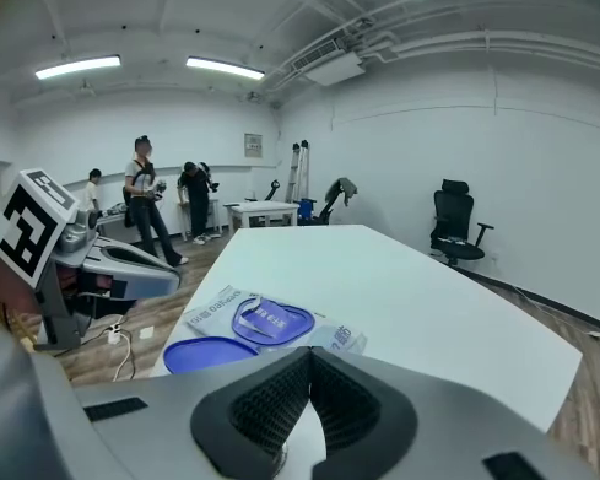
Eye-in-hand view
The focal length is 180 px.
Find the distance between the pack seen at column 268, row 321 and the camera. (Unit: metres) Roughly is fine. ~0.2 m
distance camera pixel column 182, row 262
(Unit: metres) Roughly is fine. ~2.4 m
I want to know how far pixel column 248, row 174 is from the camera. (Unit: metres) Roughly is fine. ~4.2 m
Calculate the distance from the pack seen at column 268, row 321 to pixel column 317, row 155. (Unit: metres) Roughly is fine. ~3.9 m
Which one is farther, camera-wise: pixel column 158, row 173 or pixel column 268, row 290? pixel column 158, row 173
